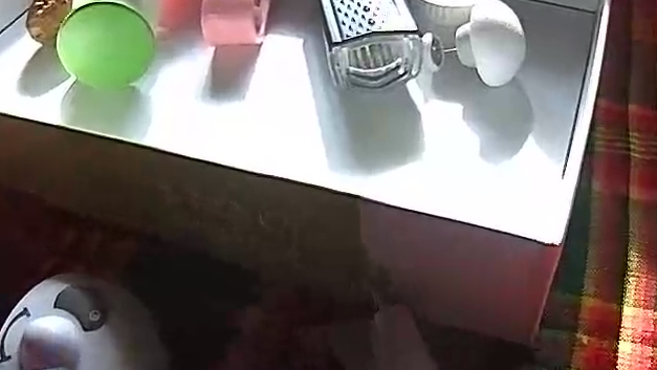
If a pointer moved straight across the picture from left to right, would it pass the white round gadget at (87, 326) before the white knob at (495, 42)?
Answer:
yes
Counting the white round gadget and the white knob, how many lie further right in the image than the white knob: one or none?
Answer:
none
A robot reported the white round gadget as the less distant object compared with the pink clip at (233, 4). Was that report accurate?
Answer:
yes
If you crop this photo from the top edge downward, is the white round gadget the last of the two to be cut away, compared with the pink clip?
Answer:
yes
